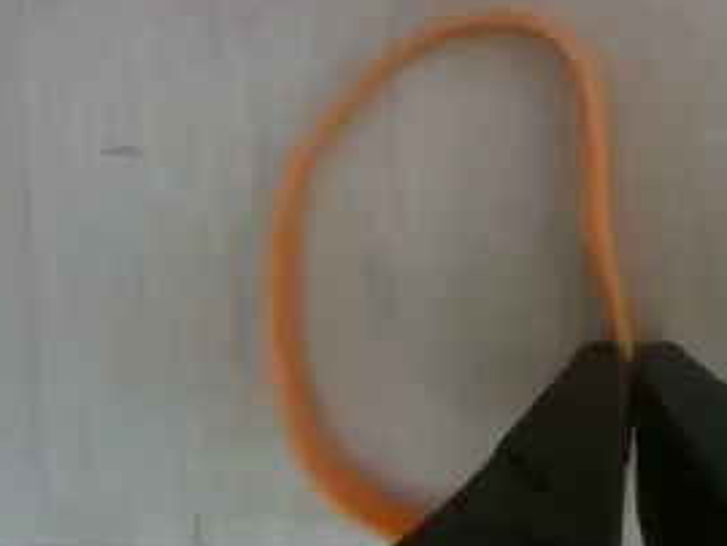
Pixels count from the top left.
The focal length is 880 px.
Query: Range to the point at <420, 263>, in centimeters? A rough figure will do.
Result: about 10 centimeters
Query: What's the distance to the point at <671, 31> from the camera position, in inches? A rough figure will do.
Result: about 4 inches
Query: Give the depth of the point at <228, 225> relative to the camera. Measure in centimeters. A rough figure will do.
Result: about 11 centimeters
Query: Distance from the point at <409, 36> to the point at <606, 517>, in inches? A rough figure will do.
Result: about 2 inches
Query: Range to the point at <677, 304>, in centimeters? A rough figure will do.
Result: about 9 centimeters
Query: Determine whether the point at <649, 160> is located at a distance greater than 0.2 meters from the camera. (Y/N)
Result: N
